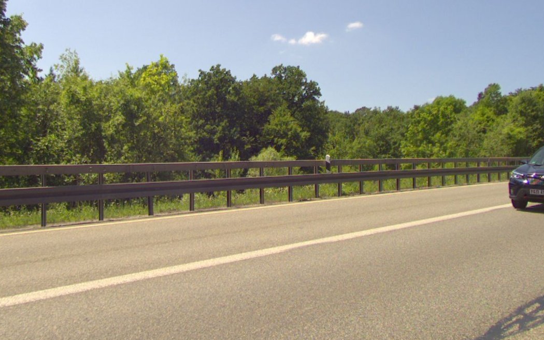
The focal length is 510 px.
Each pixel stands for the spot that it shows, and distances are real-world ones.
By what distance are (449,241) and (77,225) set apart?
6.47m

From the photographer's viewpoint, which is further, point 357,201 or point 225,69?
point 225,69

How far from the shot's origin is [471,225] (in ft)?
35.3

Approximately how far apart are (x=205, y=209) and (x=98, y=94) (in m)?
9.27

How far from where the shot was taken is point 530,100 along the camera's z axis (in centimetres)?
5352

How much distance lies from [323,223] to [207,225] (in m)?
2.35

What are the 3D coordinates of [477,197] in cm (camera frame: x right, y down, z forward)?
(616, 80, 1719)

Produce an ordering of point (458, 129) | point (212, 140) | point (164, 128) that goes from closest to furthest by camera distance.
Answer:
point (164, 128) < point (458, 129) < point (212, 140)

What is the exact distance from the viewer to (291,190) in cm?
1591

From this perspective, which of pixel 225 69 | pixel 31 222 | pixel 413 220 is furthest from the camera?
pixel 225 69

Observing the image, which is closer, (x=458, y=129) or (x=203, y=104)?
(x=458, y=129)

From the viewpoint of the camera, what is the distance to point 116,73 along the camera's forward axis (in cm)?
1982

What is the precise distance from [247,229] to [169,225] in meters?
1.51

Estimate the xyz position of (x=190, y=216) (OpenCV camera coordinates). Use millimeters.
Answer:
(-1767, 971, 11028)

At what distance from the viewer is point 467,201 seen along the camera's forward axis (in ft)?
52.2

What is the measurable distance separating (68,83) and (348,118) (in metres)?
58.0

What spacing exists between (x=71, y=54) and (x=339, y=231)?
76.2 ft

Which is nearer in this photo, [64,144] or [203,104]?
[64,144]

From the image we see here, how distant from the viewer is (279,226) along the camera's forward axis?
9.97 m

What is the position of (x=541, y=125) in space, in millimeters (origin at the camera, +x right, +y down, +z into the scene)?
(24018, -4016, 51946)

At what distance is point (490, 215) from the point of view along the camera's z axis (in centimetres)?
1289

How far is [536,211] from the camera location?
13837 millimetres

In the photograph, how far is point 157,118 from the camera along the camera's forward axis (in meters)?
19.4
